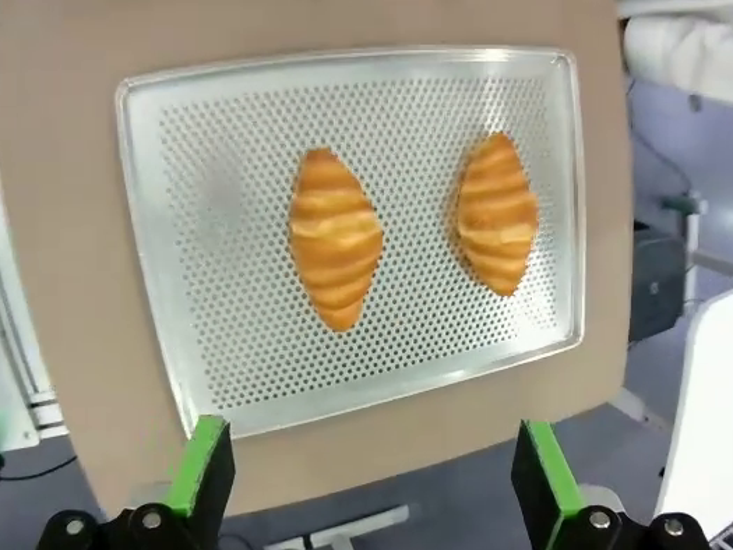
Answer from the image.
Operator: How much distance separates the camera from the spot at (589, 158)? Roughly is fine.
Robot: 0.47 m
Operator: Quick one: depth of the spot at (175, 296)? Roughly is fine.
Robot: 0.39 m
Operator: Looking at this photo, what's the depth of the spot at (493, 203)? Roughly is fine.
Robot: 0.41 m
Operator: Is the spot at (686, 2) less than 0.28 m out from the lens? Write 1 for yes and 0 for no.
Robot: 0
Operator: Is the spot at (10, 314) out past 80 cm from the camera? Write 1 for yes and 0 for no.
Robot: 0
